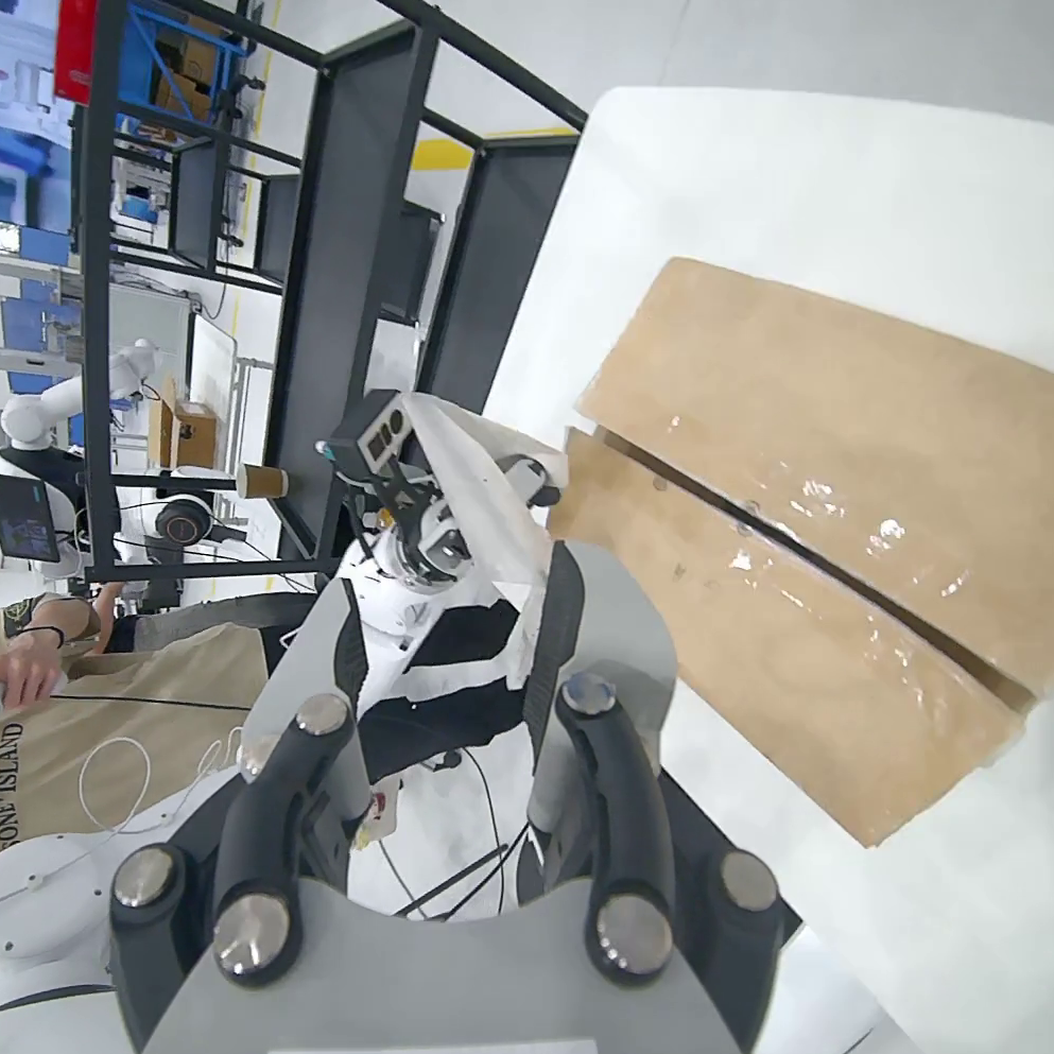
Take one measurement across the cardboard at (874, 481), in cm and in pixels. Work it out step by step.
Real span ≈ 12.4 cm
Edge pixels: (827, 558), (962, 341)
Span in the image = √((962 − 827)² + (558 − 341)²) = 256 px
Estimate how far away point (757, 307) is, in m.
0.300
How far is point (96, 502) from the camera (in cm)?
68.2
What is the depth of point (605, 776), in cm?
6.9
